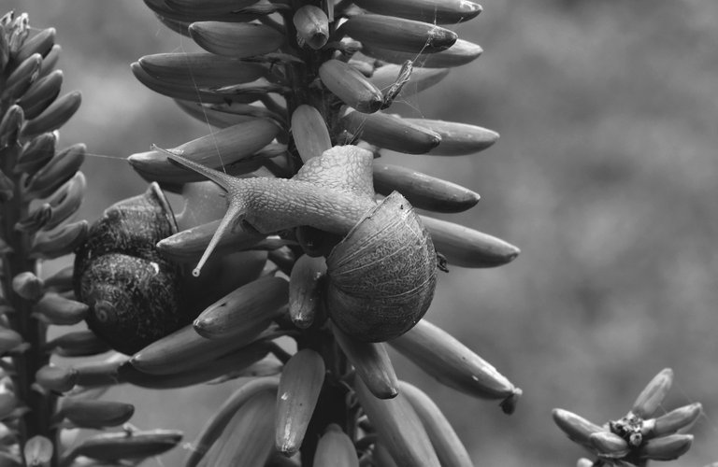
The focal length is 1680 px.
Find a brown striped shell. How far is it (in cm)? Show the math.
Location: (131, 273)
Edge pixels: (127, 353), (135, 196)
Size in the image = √((135 - 127)² + (353 - 196)²) = 157 px
Actual size ≈ 3.2 cm
Distance = focal length · actual size / size in the image = 1680 · 3.2 / 157 = 34.2 cm
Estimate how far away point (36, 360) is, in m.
0.358
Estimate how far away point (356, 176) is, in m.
0.323
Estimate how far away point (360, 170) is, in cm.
32.5
